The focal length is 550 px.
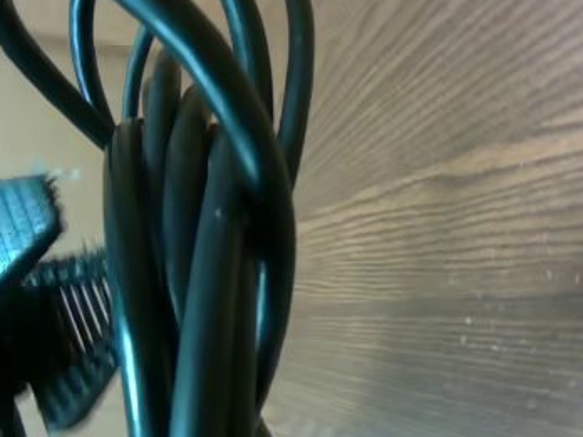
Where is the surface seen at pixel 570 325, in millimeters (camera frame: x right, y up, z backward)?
(113, -44, -237)

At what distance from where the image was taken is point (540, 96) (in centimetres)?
25.3

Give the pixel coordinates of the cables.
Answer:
(193,307)

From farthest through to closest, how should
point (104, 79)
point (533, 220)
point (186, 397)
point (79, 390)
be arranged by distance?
point (104, 79) → point (533, 220) → point (79, 390) → point (186, 397)

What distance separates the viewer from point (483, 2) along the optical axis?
28.2cm

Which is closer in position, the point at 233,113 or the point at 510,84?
the point at 233,113

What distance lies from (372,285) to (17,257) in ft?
0.913

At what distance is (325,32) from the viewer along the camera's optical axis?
0.421 metres

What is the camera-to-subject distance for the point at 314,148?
1.425ft

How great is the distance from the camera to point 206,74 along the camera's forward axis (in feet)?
0.248

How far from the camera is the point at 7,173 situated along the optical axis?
858 mm

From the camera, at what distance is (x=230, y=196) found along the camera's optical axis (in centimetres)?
7.5

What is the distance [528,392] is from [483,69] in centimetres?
15.4

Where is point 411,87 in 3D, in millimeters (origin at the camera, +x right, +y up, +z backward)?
(68, 76, -330)

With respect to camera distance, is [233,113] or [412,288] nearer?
[233,113]

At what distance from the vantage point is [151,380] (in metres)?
0.065

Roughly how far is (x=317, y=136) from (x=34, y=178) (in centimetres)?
32.8

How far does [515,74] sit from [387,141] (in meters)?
0.097
